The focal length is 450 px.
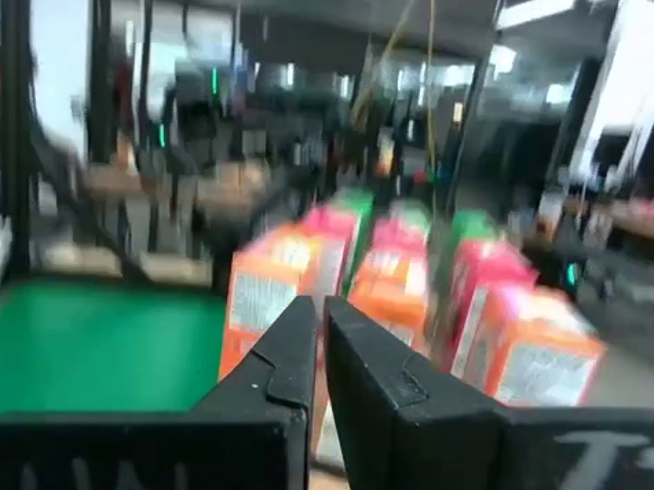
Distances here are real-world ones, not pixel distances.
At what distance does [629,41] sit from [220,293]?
3876 millimetres

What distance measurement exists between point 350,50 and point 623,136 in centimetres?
206.3

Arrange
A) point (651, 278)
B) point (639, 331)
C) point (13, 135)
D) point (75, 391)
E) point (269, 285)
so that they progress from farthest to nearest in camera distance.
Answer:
point (639, 331) > point (651, 278) > point (13, 135) > point (75, 391) > point (269, 285)

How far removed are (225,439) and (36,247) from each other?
0.869 metres

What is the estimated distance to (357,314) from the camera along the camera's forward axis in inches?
3.70

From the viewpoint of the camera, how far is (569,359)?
22.2cm

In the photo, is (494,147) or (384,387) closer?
(384,387)

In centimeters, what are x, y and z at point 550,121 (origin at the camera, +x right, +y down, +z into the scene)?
(162.1, -90.1, 341.5)

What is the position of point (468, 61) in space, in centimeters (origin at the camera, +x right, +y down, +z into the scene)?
(90.2, -117.9, 294.8)

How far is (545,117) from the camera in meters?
3.393

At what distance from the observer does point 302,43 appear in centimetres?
233.9

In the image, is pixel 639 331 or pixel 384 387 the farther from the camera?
pixel 639 331

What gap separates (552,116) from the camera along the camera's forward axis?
3.420m

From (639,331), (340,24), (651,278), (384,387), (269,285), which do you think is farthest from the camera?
(639,331)

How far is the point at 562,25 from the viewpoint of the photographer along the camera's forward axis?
3.308 metres

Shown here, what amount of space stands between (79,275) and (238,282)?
0.635 metres

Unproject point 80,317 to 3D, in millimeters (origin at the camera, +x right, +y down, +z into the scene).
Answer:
(-360, 106, 619)

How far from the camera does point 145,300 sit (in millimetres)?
707

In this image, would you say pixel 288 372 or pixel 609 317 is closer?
pixel 288 372

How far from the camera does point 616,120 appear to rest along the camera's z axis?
11.571 ft

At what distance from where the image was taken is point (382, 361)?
73mm

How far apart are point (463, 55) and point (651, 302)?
2125 mm

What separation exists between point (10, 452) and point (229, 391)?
32 mm
